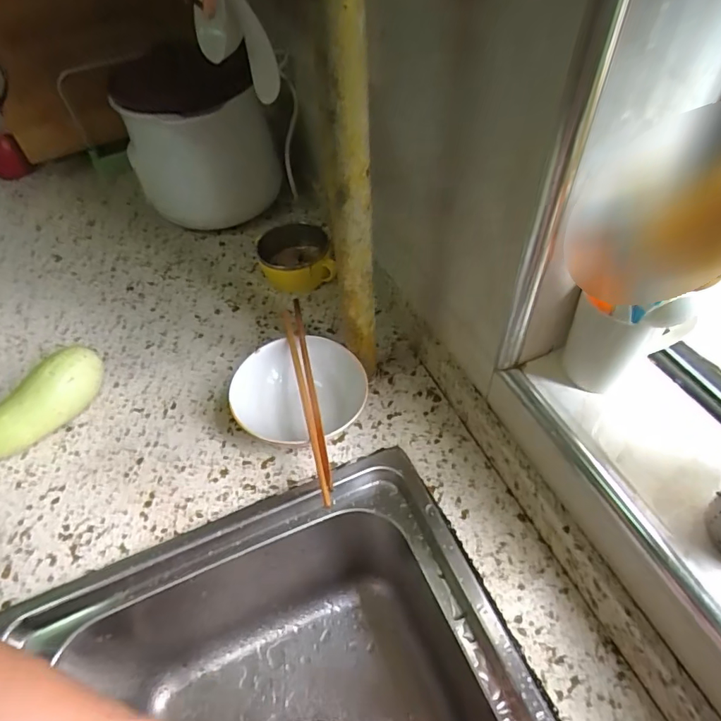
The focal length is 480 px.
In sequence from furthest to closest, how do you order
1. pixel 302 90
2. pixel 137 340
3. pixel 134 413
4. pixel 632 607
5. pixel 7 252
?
pixel 7 252 > pixel 302 90 > pixel 137 340 > pixel 134 413 > pixel 632 607

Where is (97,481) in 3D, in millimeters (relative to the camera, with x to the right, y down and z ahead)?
(-269, 124, 492)

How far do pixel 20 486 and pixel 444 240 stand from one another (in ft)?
2.007

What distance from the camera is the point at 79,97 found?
0.755m

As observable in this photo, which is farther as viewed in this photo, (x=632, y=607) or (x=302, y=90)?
(x=302, y=90)

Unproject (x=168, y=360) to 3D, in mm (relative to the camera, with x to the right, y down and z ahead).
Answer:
(-234, 0, 589)

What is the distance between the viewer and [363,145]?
0.325 m

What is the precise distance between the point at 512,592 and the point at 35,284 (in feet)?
2.389

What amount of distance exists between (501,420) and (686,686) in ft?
0.741

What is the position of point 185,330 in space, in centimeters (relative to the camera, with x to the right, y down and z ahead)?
(-22.4, -3.8, 61.6)

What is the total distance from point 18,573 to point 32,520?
0.050m

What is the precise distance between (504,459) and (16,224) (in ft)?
2.787

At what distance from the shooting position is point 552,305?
0.377 meters

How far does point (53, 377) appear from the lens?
50.6 cm

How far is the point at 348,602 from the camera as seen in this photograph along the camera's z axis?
0.582 m

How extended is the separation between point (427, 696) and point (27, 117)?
100.3 centimetres

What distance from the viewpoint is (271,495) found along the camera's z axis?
1.541ft

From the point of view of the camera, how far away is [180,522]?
459mm

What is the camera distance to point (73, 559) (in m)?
0.442

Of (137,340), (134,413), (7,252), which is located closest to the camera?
(134,413)

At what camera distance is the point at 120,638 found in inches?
17.77

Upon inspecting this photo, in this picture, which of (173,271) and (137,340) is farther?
(173,271)

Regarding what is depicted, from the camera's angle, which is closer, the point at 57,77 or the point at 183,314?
the point at 183,314
